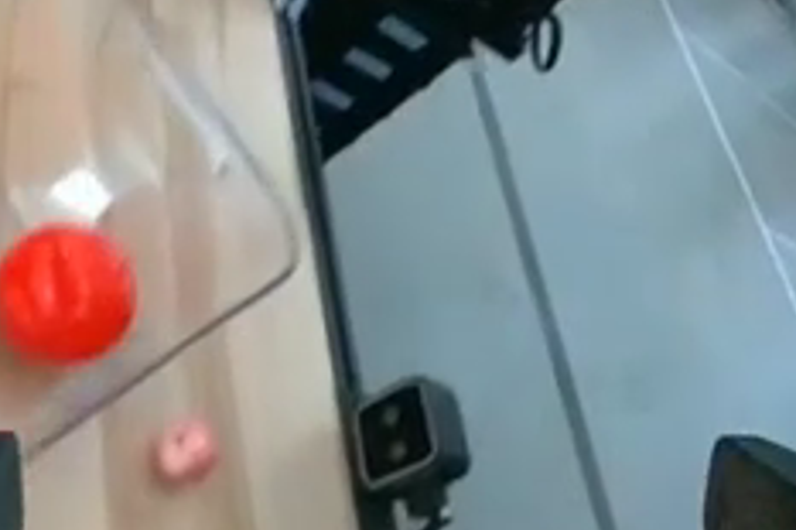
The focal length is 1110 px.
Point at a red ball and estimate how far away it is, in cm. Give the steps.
Pixel: (66, 288)
Edges: (64, 227), (64, 364)
Size in the image = 364 - 227 = 137 px
Real size ≈ 5.2 cm
Depth = focal length * real size / size in the image = 1110 * 5.2 / 137 = 42.1 cm
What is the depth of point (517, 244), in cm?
270.7
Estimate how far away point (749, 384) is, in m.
3.203
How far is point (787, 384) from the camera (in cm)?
338.6
